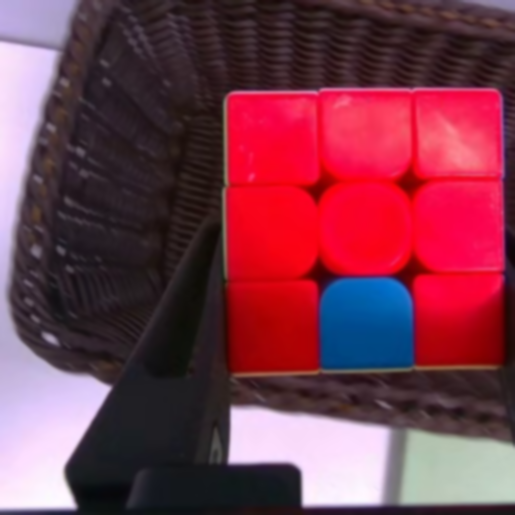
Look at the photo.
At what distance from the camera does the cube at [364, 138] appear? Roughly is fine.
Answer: About 11 centimetres
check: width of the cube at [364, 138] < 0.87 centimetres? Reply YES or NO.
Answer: NO
